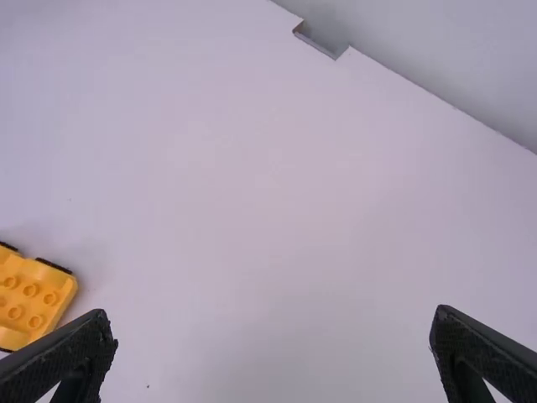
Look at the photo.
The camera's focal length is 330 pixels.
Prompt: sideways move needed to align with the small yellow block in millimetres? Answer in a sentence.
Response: The sideways correction needed to align the end effector with the small yellow block is 163mm to the left.

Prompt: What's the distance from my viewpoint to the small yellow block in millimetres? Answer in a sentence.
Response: The depth at the small yellow block is 227mm.

